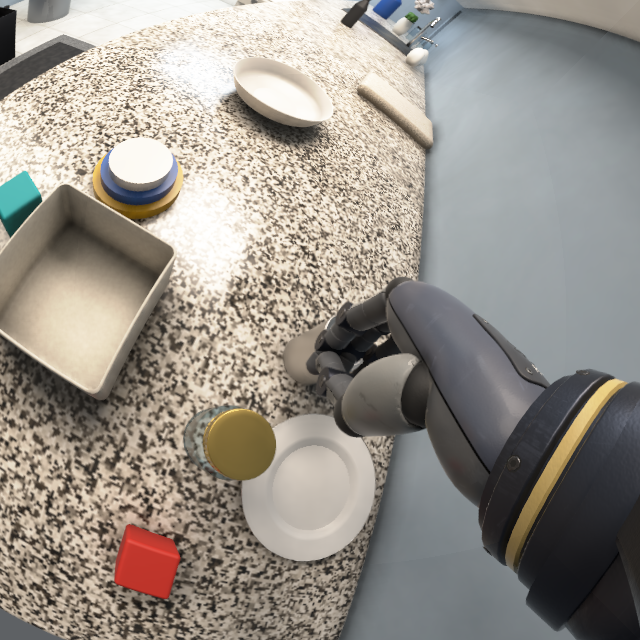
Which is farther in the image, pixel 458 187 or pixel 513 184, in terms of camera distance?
pixel 458 187

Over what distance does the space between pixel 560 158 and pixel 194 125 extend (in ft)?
1.982

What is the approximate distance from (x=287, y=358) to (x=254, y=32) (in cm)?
90.6

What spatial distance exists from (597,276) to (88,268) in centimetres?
56.6

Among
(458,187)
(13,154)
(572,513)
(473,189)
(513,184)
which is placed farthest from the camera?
(458,187)

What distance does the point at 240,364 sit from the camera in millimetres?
336

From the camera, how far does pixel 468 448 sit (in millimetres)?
68

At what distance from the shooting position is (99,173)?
0.285 meters

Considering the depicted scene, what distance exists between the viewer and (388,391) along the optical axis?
0.321 feet

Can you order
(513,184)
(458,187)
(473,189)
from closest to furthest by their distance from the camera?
(513,184) < (473,189) < (458,187)

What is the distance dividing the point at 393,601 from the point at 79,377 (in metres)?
0.426

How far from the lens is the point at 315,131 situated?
1.839 ft

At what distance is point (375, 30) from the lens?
1.373 meters

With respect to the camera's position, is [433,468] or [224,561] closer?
[224,561]

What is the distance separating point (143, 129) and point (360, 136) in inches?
19.39

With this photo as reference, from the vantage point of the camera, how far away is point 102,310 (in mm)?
265

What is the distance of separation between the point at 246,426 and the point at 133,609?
24.9cm

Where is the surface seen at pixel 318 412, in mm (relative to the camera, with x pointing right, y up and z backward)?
(-2, -112, -370)

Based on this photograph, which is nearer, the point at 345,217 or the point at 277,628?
the point at 277,628

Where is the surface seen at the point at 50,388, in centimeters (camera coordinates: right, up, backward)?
(-25.5, -6.5, -21.5)

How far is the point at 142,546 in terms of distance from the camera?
0.180 m

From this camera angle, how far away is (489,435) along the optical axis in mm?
65

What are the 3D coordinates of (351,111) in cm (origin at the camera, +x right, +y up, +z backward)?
(8.1, 53.8, -68.3)
